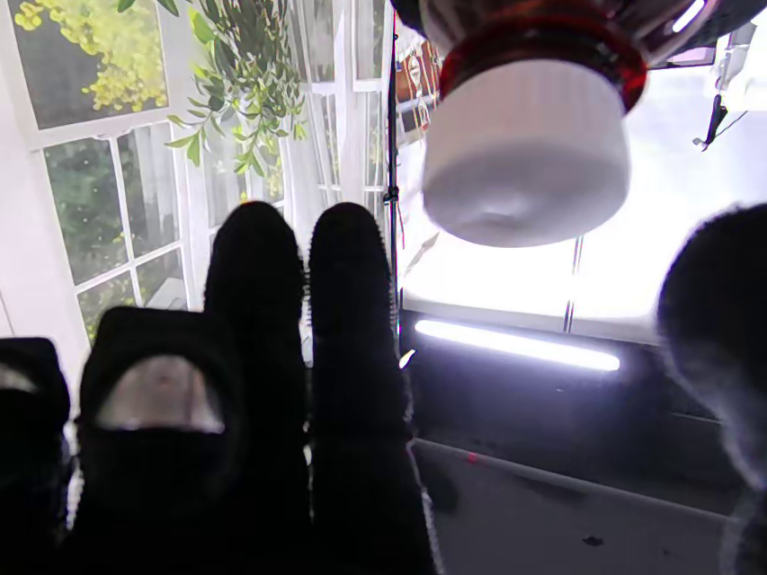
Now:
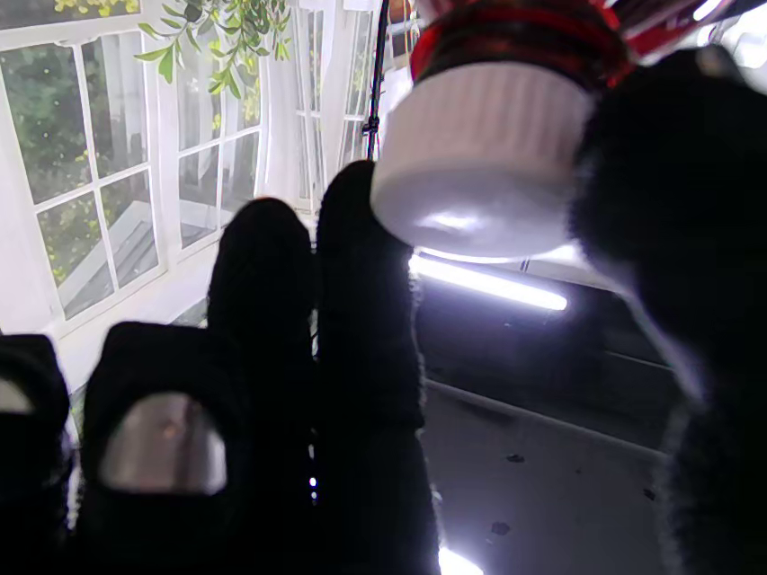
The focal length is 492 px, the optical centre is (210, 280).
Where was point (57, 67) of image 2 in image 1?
[96, 158]
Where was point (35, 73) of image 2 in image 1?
[76, 164]
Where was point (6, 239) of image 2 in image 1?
[49, 320]
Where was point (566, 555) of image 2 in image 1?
out of view
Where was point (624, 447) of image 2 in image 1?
[713, 520]
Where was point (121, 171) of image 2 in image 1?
[155, 250]
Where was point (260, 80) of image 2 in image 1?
[281, 159]
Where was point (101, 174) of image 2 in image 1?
[136, 254]
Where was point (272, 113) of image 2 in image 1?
[295, 188]
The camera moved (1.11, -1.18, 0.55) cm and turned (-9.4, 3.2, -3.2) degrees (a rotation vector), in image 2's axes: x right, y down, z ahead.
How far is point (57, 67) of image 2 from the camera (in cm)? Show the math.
Same point in image 1: (96, 158)
Lens distortion: small
With the camera's turn undone = (96, 158) rotated by (9.4, -3.2, 3.2) degrees = (69, 58)
Parallax in x = 69 - 57 = 12 px
Pixels from centre = 69 - 210 = -141 px
Depth = (focal length * move right - pixels from centre * move ahead) / parallax = (492 * 1.11 - (-141) * 0.55) / 12 = (546.12 - (-77.55)) / 12 = 623.67 / 12 = 52.0 cm
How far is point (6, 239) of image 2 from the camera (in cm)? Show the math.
Same point in image 1: (49, 320)
Lens distortion: small
With the camera's turn undone = (49, 320) rotated by (9.4, -3.2, 3.2) degrees = (18, 229)
Parallax in x = 18 - 6 = 12 px
Pixels from centre = 18 - 210 = -192 px
Depth = (focal length * move right - pixels from centre * move ahead) / parallax = (492 * 1.11 - (-192) * 0.55) / 12 = (546.12 - (-105.6)) / 12 = 651.72 / 12 = 54.3 cm
